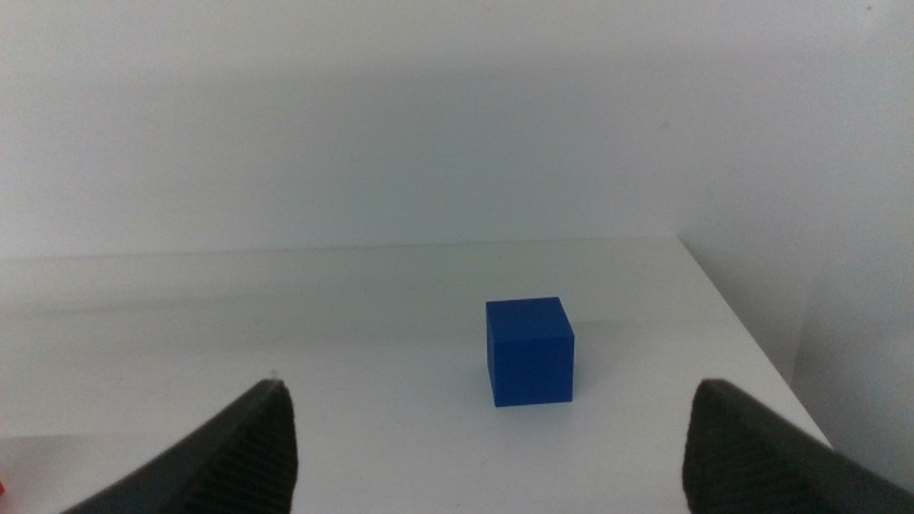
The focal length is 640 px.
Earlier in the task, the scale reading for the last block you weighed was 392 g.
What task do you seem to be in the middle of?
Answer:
You seem to be getting ready to pick up a block.
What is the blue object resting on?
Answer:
The blue cube is resting on a plain white surface.
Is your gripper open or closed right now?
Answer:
Your gripper is open, with its two fingers spread wide apart.
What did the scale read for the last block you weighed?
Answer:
392 g
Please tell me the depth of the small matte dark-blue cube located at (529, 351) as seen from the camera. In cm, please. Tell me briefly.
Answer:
Its depth is about 39.5 centimetres.
